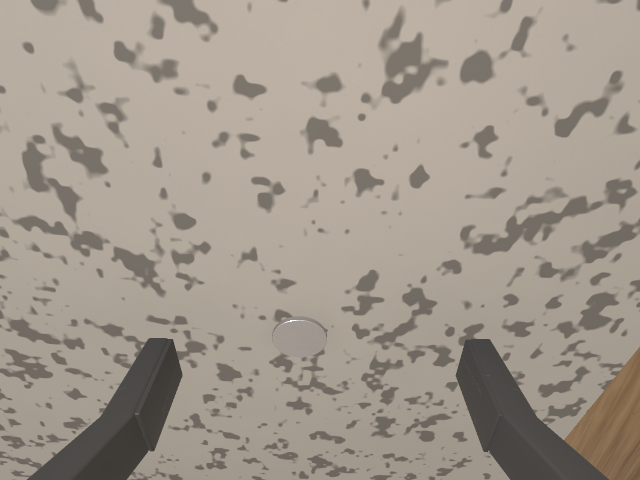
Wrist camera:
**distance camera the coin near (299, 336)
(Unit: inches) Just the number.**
5.3

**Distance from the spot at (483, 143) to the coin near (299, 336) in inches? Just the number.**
3.4

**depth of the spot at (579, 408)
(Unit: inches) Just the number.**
6.4

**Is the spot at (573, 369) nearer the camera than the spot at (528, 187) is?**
no

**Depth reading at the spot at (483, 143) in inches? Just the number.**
3.9

